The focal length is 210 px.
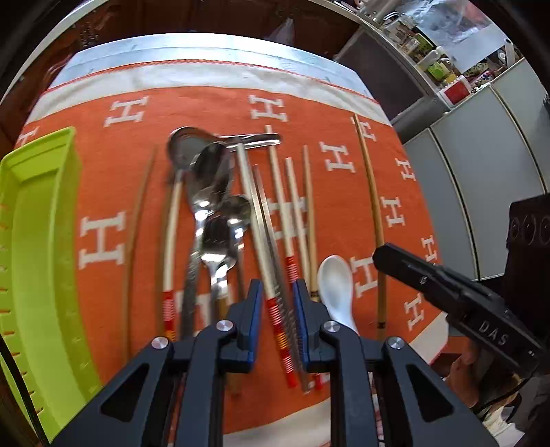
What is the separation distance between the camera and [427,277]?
0.10m

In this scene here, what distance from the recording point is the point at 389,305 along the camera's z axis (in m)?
0.22

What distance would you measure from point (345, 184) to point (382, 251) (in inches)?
5.35

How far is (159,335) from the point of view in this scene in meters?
0.13

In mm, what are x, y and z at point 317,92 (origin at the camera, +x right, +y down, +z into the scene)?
(71, -228, 281)

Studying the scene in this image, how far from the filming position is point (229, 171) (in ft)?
0.55

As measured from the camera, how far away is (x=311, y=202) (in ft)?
0.68

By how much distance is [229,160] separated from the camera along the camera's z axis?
0.17m

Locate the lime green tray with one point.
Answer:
(34, 248)

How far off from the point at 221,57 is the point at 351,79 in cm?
30.2

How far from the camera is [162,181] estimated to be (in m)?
0.16

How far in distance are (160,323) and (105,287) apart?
0.05 m

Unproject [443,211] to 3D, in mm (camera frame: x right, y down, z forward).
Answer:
(566, -72, 536)

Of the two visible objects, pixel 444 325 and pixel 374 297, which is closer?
pixel 374 297

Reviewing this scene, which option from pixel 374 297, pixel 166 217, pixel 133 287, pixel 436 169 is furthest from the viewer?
pixel 436 169

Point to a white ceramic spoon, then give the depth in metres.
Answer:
(336, 285), 0.189 metres

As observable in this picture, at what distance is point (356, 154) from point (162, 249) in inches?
10.42

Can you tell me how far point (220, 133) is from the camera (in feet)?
0.64

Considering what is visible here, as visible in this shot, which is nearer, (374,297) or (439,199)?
(374,297)
